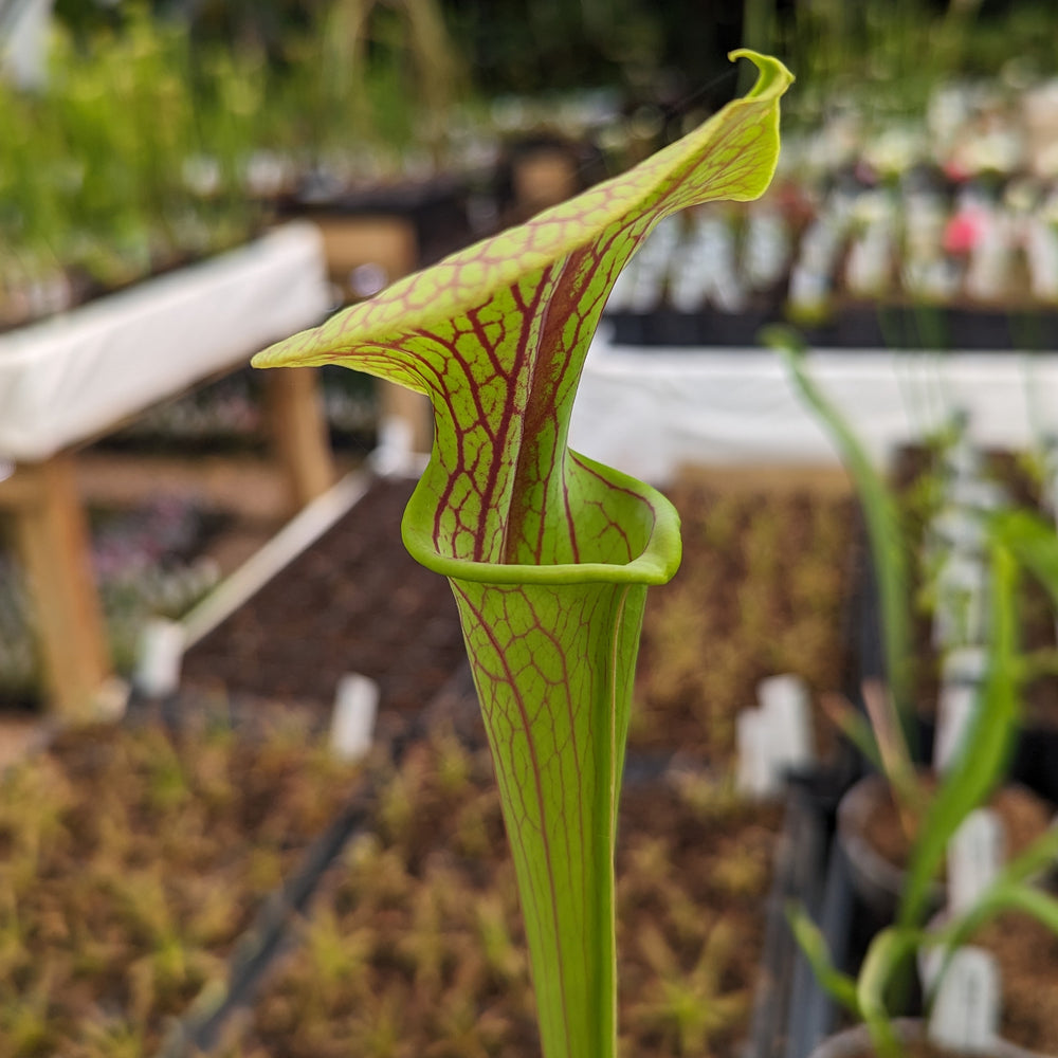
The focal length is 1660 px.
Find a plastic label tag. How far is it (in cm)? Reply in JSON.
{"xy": [974, 858], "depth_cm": 64.8}
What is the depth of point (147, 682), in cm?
88.5
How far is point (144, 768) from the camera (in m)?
0.83
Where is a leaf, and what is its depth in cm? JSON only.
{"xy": [876, 527], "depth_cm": 65.8}
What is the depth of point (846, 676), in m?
0.88
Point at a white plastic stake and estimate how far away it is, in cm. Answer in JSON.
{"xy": [773, 735], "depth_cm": 76.1}
